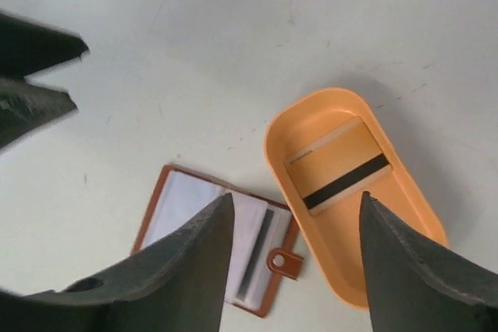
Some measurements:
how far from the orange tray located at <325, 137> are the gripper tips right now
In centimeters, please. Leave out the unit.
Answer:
25.1
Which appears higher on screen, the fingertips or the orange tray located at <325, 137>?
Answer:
the orange tray located at <325, 137>
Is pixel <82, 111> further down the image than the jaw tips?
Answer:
no
